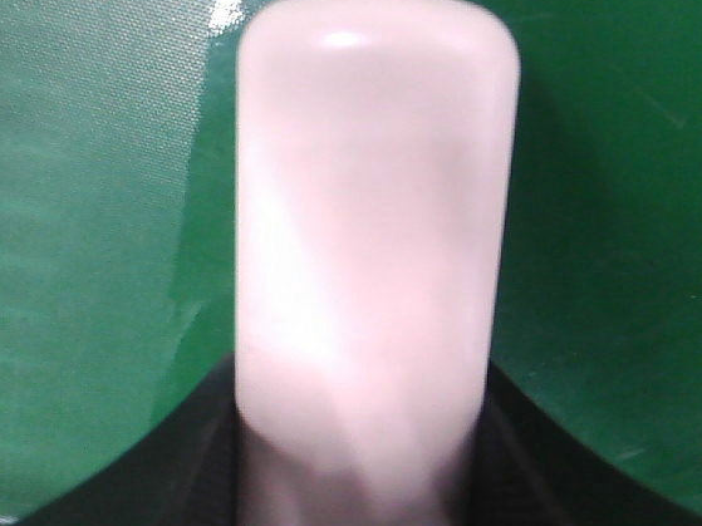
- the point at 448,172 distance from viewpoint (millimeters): 86
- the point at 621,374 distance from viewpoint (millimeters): 213
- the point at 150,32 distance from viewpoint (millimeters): 179
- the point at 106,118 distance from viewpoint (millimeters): 190
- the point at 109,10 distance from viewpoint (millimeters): 177
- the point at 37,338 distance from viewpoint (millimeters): 221
